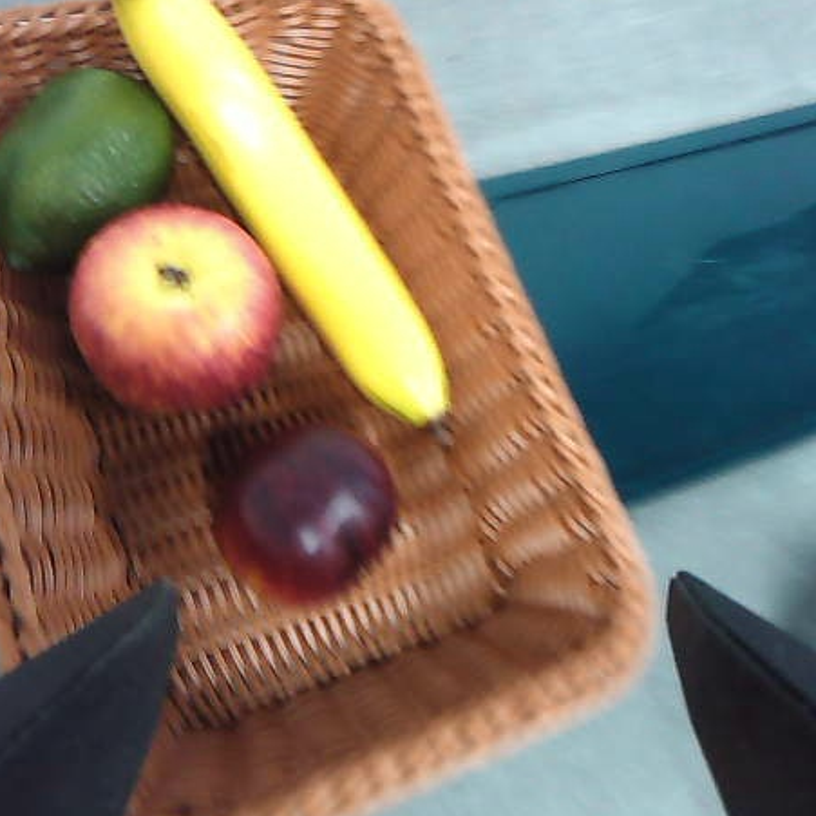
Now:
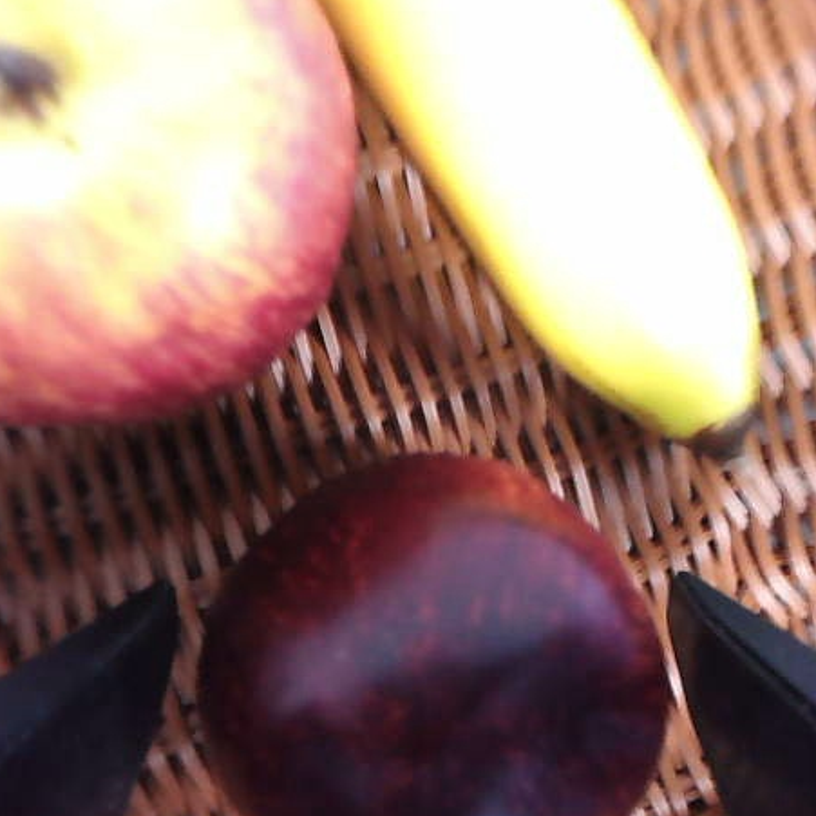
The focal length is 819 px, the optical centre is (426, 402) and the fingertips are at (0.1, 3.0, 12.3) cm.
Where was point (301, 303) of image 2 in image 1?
[259, 356]
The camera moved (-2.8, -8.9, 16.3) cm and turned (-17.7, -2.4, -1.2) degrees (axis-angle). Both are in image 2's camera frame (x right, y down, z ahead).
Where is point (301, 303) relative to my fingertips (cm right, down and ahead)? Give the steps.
Match in image 1: (259, 356)
Lens distortion: small
Without the rotation = (259, 356) rotated by (17.7, 2.4, 1.2) degrees = (288, 87)
Shift in y = 87 - 303 = -216 px
Pixels from centre = 87 - 402 = -315 px
Depth = (focal length * move down - pixels from centre * move ahead) / shift = (819 * (-8.9) - (-315) * 16.3) / (-216) = (-7289.1 - (-5134.5)) / (-216) = -2154.6 / (-216) = 10.0 cm
Right of the camera = (x - centre x) * depth / focal length = (301 - 426) * 10.0 / 819 = -1.5 cm
Down from the camera = (y - centre y) * depth / focal length = (303 - 402) * 10.0 / 819 = -1.2 cm
Offset = (right, down, depth) - fingertips = (-1.5, -1.2, 10.0) - (0.1, 3.0, 12.3) = (-1.6, -4.2, -2.3) cm
Is that point where the fingertips would close? no
